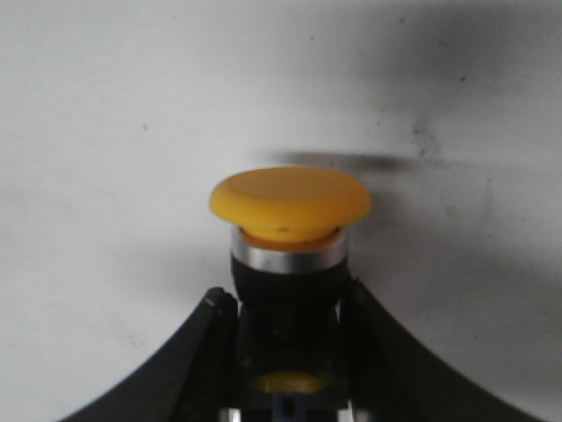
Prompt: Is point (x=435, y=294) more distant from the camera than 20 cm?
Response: No.

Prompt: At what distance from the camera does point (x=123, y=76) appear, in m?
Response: 0.144 m.

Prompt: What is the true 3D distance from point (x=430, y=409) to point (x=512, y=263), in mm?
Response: 87 mm.

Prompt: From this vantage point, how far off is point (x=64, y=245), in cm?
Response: 16.9 cm.

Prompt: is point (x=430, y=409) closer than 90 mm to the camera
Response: Yes.

